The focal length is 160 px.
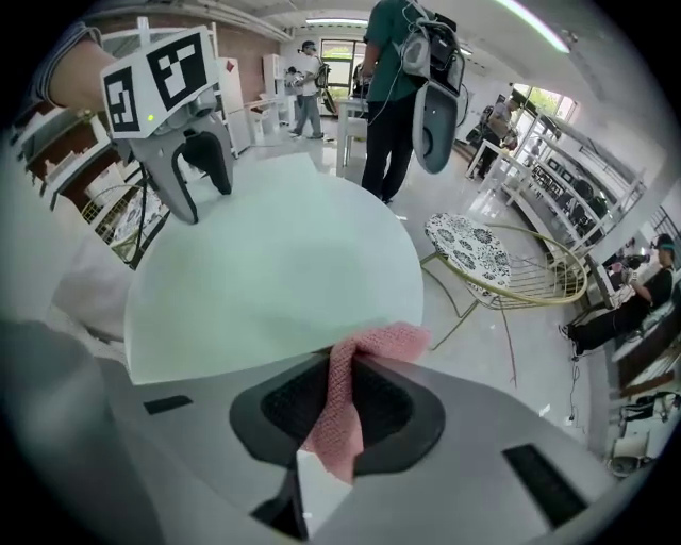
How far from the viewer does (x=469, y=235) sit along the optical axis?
1.775 feet

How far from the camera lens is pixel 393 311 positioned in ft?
0.536

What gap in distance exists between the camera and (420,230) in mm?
1231

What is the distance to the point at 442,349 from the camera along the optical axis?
770 millimetres

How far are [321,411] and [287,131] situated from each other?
13.206 feet

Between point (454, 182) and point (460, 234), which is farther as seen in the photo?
point (454, 182)

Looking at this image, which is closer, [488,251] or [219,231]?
[219,231]

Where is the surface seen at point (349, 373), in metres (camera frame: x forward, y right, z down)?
(0.098, 0.006, 0.067)

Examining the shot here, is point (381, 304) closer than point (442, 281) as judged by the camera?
Yes

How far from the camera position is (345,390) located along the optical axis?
9.3 centimetres

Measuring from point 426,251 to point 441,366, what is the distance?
2.567ft

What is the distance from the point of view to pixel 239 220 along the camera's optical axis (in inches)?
6.57

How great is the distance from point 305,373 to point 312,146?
2950 mm

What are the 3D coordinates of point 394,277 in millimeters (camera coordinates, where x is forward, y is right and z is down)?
(185, 64, 5)

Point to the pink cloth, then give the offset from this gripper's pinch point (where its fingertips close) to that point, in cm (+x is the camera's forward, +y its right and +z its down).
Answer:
(372,346), offset (-0.1, 3.0, -0.2)

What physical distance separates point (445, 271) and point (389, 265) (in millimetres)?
1091

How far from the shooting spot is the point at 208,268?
5.10 inches

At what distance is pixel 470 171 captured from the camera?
207.5 centimetres
